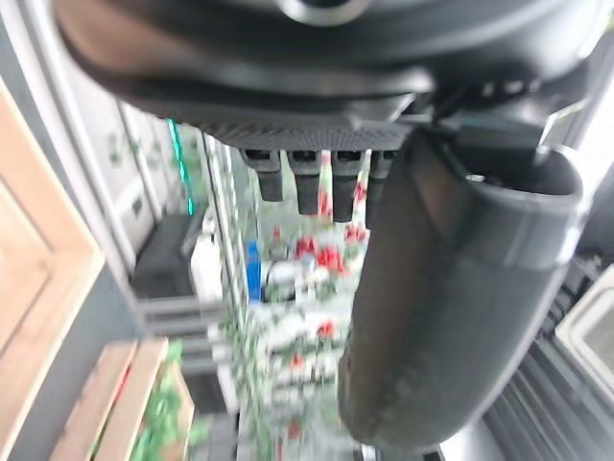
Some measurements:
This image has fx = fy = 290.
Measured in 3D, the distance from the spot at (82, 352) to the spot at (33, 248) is 311 millimetres.
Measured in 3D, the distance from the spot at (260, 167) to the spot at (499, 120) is 101 millimetres.
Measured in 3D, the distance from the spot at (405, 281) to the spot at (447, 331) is 15 millimetres.
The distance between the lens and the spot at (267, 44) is 44 millimetres.
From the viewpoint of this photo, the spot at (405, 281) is 67 millimetres away.
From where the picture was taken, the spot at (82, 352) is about 606 millimetres away.
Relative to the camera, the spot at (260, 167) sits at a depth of 134 millimetres.
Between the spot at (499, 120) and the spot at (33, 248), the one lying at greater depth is the spot at (33, 248).
